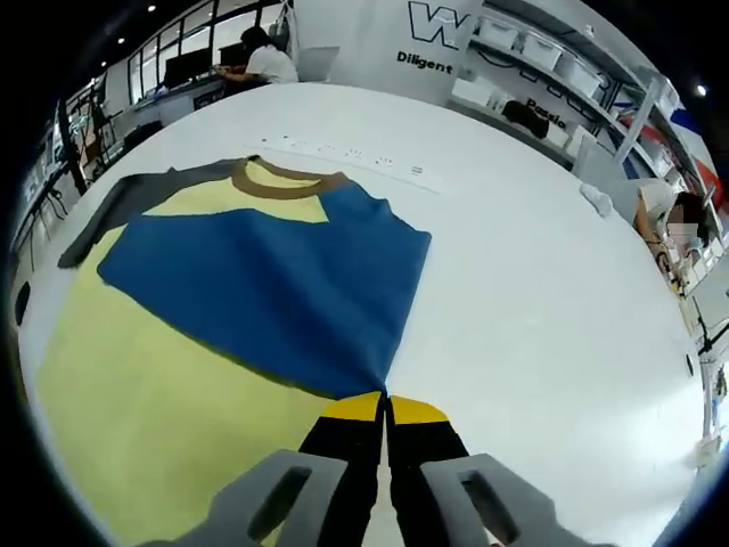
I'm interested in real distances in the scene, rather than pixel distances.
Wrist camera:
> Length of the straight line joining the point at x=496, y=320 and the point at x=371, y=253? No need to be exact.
0.11 meters
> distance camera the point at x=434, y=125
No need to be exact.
0.43 meters
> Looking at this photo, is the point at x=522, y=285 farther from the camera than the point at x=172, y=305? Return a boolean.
true
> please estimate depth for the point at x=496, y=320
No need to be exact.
0.17 meters
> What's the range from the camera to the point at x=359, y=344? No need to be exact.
0.13 meters
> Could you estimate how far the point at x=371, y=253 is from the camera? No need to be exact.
0.17 meters
